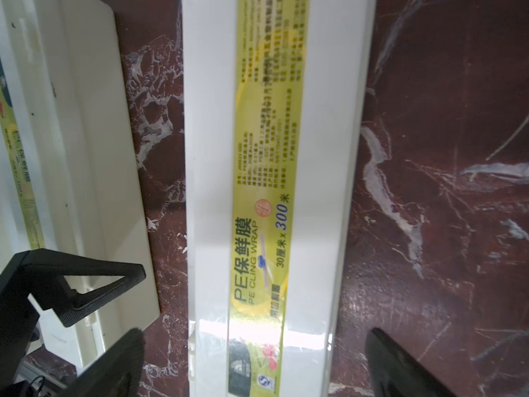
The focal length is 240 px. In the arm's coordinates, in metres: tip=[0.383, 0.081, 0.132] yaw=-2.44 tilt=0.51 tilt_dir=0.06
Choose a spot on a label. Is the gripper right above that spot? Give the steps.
Label: at (271, 29)
Going straight down, the gripper lands at: (275, 306)
Offset right in the picture ~ -0.003 m
Offset up in the picture ~ 0.117 m
Picture right, in the arm's axes = (cos(yaw), sin(yaw)) = (cos(-2.44), sin(-2.44)) = (-0.764, -0.645)
Picture up, in the arm's axes = (-sin(yaw), cos(yaw)) = (0.645, -0.764)
Move = offset right * picture right + offset up * picture up = -0.003 * (-0.764, -0.645) + 0.117 * (0.645, -0.764) = (0.078, -0.087) m
Target = tip + move = (0.383, 0.081) + (0.078, -0.087) = (0.461, -0.006) m
Distance to move = sqrt(0.078**2 + (-0.087)**2) = 0.117 m
Lined up (within 0.02 m)? 0.117 >= 0.02, so no
